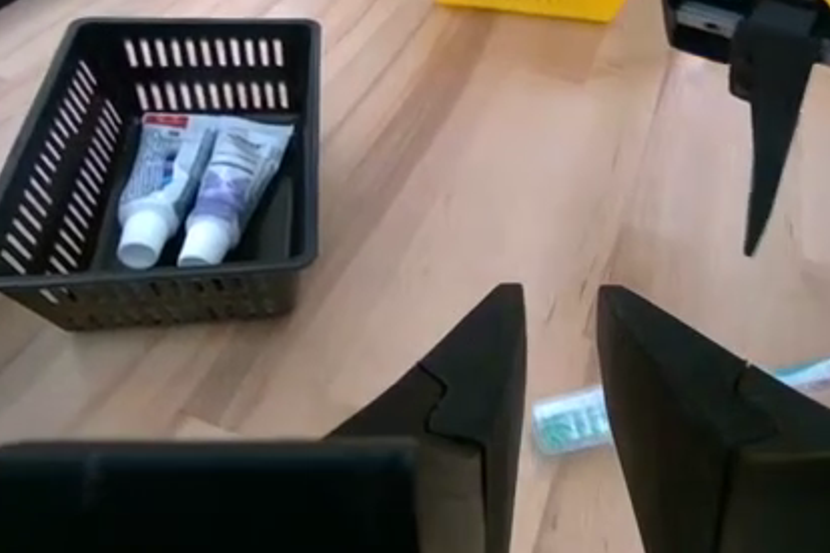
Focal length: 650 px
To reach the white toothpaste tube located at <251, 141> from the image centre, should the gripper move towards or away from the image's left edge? towards
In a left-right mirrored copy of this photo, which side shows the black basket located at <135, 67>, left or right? right
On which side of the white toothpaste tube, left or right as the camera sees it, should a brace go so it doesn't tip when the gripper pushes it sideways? left
